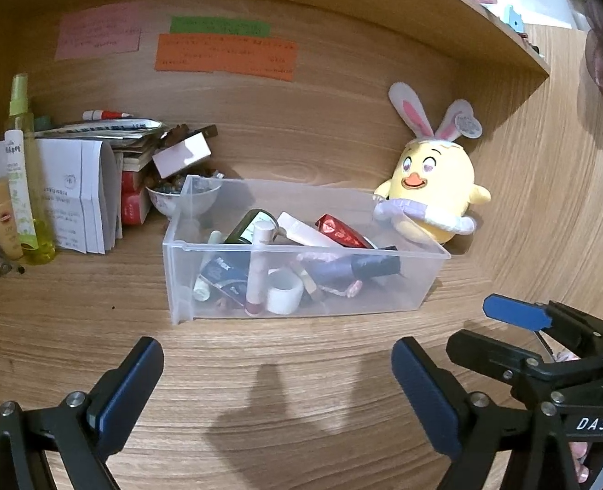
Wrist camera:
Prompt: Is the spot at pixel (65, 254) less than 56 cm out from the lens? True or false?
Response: true

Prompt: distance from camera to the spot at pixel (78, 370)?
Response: 14.4 cm

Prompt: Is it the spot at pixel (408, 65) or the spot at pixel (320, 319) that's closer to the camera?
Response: the spot at pixel (320, 319)

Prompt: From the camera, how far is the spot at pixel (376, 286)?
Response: 25.1 cm

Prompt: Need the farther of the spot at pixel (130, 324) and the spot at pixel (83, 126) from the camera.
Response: the spot at pixel (83, 126)

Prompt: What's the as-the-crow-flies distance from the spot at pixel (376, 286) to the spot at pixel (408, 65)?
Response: 41.1 cm

